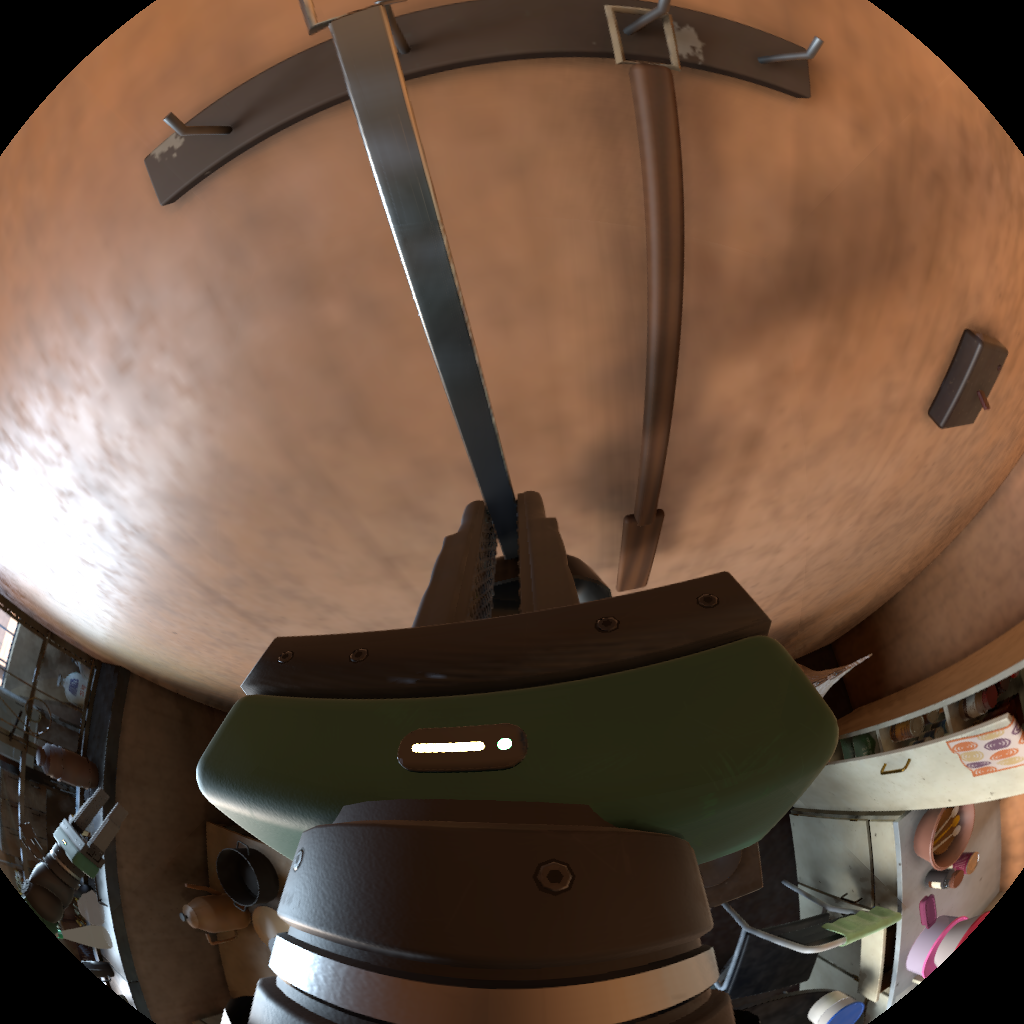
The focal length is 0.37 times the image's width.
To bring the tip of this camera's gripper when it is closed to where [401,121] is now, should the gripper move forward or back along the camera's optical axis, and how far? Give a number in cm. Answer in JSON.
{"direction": "back", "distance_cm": 13.4}

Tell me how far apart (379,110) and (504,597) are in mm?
265

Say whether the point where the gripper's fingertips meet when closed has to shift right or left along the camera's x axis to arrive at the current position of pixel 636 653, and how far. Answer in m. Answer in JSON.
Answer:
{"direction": "right", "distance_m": 0.023}

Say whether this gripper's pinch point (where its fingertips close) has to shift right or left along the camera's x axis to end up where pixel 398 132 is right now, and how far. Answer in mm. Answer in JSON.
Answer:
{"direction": "left", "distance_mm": 25}

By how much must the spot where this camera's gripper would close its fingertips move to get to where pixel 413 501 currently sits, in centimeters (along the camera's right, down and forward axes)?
(-7.0, -1.1, 8.5)

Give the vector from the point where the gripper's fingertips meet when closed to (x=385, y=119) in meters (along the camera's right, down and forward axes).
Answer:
(-0.028, -0.097, -0.135)

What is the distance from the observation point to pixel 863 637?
118.1cm

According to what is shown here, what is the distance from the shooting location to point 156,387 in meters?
0.16

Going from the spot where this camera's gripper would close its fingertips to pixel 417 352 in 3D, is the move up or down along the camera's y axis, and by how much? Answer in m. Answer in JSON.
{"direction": "up", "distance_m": 0.087}

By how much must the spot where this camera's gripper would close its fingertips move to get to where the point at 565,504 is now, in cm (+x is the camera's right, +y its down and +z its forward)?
(4.4, -0.9, 10.5)

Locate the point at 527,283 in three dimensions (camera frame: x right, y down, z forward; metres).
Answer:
(0.007, -0.110, 0.158)

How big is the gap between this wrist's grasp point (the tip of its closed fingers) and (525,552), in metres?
0.06

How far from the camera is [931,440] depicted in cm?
26.1

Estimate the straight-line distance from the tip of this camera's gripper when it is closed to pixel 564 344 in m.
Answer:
0.10

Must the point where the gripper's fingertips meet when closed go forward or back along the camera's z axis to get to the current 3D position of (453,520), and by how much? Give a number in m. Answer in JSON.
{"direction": "forward", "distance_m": 0.107}

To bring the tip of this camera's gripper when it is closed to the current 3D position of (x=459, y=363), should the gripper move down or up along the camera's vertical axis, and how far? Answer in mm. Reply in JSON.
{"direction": "up", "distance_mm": 50}

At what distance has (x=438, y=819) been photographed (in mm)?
31

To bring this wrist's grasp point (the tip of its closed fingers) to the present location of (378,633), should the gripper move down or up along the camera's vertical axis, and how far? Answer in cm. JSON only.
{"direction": "down", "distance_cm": 2.4}
